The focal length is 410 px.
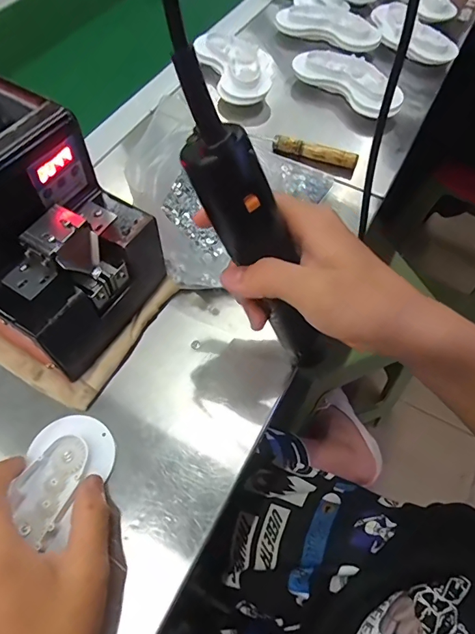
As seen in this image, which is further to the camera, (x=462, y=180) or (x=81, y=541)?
(x=462, y=180)

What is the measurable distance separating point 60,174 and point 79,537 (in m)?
0.235

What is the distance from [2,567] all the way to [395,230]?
1.319m

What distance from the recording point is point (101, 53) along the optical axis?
3.081 feet

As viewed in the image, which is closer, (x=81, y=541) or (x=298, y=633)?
(x=81, y=541)

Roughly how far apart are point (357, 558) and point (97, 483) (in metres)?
0.244

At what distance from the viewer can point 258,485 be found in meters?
0.444

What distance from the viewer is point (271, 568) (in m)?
0.390

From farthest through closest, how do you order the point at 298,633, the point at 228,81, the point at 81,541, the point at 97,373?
the point at 228,81 → the point at 298,633 → the point at 97,373 → the point at 81,541

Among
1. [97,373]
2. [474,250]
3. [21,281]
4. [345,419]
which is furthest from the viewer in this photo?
[474,250]

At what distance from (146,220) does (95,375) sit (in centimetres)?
12.7

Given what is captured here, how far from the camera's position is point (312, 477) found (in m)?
0.462

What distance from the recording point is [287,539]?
0.405 metres

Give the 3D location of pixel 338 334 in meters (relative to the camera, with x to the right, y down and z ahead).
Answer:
(0.059, 0.010, 0.238)

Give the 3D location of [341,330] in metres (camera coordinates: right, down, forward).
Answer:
(0.060, 0.008, 0.236)

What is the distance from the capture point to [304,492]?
43.5 cm

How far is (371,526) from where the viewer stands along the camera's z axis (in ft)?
1.274

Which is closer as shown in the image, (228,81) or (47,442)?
(47,442)

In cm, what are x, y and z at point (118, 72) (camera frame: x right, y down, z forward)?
(-28.6, -58.4, 98.2)

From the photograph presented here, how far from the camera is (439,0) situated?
643 mm

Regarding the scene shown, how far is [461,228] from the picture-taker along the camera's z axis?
130.5cm

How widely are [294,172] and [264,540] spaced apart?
371 mm

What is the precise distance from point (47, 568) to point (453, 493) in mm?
1060
